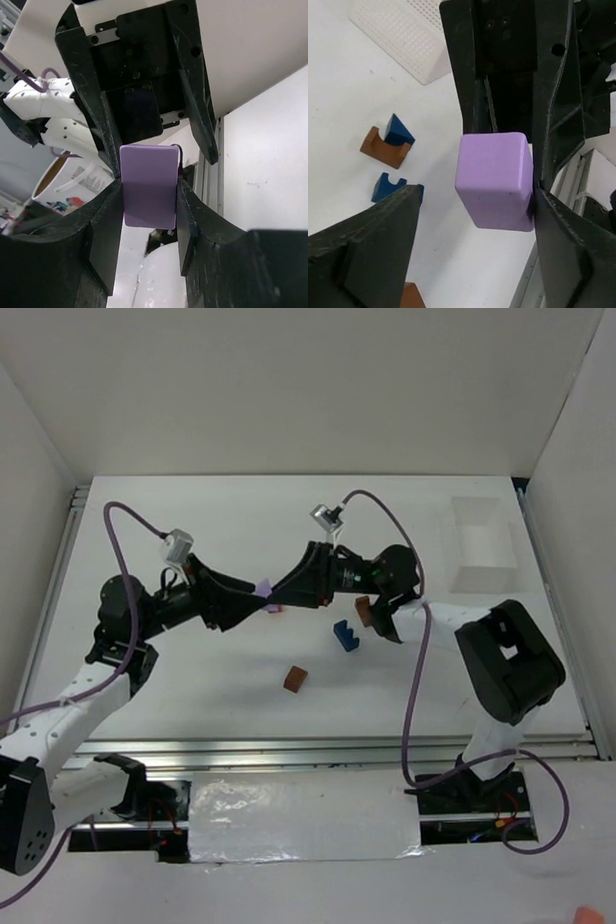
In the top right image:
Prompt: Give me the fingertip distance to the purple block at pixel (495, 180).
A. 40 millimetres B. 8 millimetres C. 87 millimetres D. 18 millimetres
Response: D

